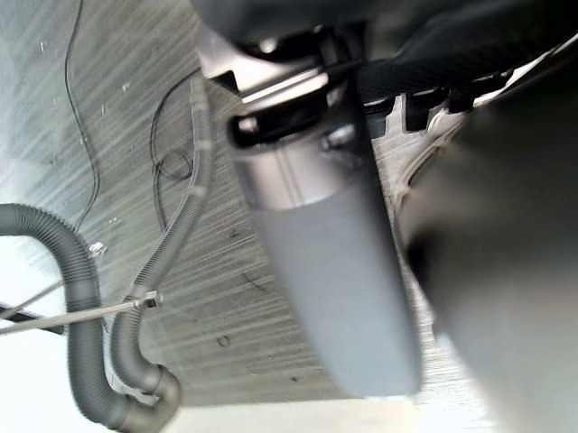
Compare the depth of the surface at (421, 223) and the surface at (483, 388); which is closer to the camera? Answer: surface at (483, 388)
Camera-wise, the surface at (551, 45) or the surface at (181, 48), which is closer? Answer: surface at (551, 45)
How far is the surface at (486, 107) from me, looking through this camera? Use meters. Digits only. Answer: 0.139
